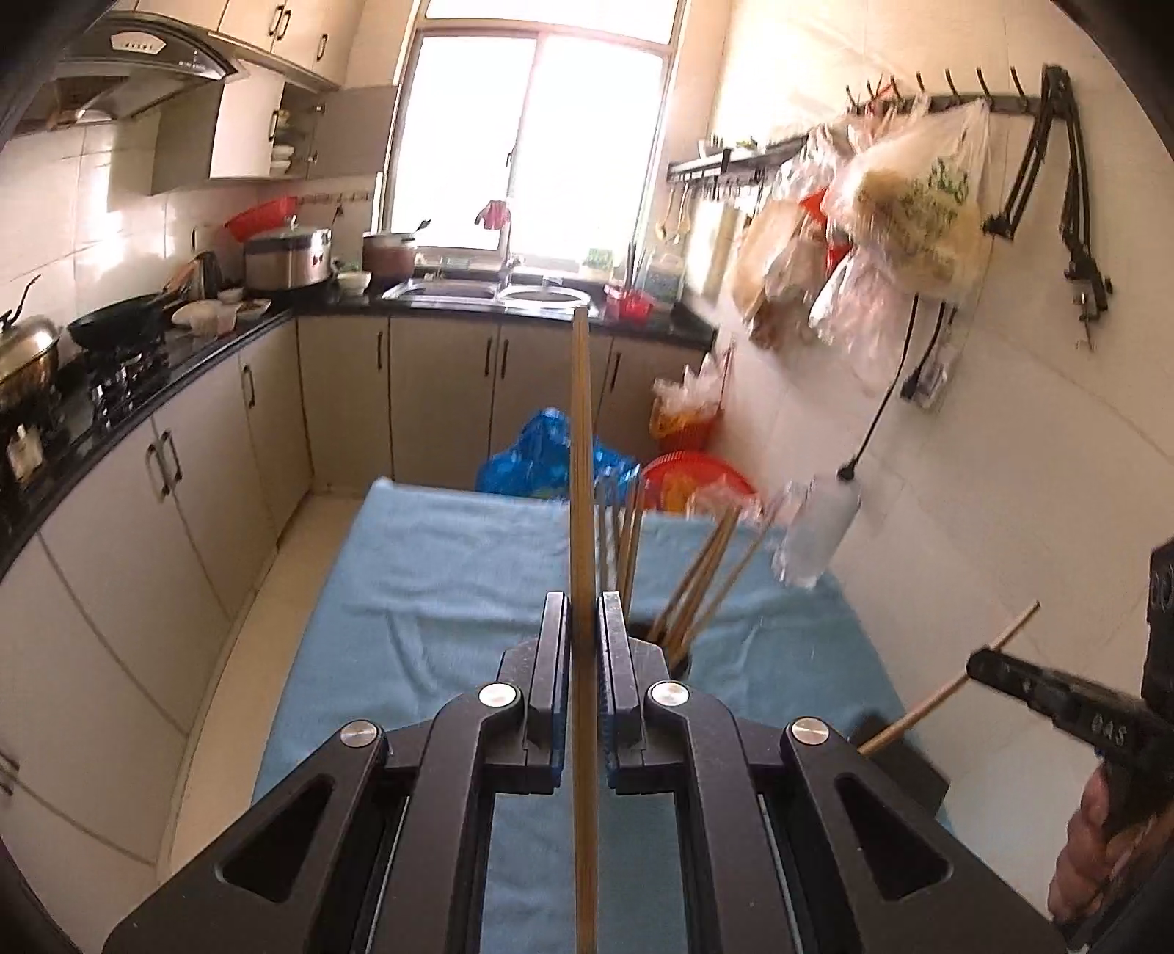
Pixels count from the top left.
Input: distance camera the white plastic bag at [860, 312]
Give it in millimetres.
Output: 628 millimeters
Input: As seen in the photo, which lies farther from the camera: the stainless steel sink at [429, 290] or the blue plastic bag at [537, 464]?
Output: The stainless steel sink
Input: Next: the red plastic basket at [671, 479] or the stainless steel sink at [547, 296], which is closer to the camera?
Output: The red plastic basket
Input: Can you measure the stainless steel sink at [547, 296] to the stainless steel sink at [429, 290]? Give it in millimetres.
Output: 439 millimeters
